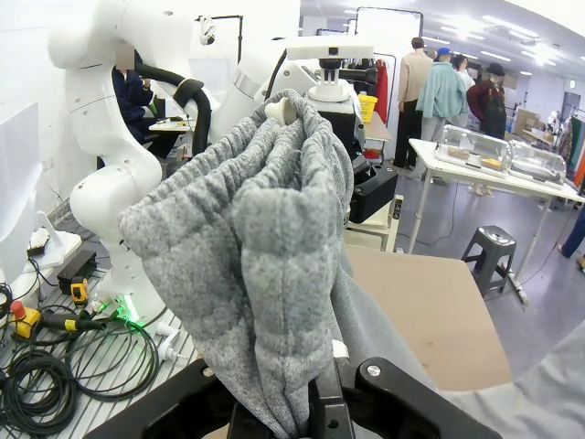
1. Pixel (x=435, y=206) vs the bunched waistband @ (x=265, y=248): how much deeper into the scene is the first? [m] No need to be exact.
3.2
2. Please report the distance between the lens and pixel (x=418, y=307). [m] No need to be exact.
0.7
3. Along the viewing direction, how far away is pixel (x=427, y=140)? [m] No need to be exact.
3.6
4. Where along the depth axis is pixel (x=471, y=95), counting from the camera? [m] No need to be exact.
3.2
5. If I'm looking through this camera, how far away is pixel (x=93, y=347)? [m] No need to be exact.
0.7
